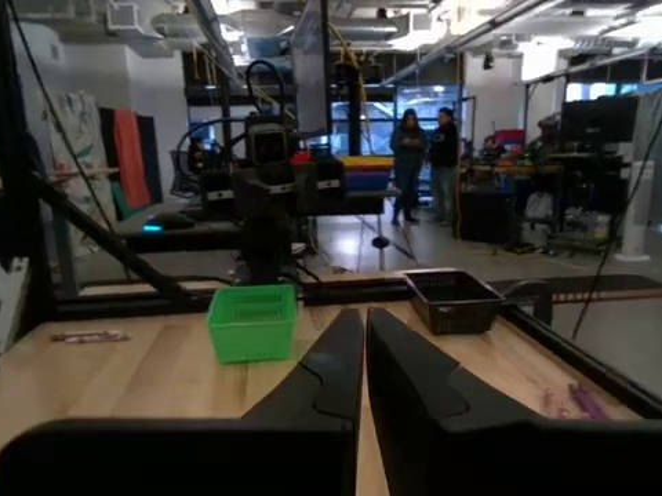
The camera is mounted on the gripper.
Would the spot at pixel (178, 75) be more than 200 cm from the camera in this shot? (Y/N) Y
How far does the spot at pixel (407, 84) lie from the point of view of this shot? Approximately 532.9 cm.
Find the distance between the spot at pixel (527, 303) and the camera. Around 70.5 cm.
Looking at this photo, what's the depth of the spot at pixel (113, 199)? Estimated at 543.8 cm.
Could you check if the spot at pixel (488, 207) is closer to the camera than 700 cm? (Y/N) Y
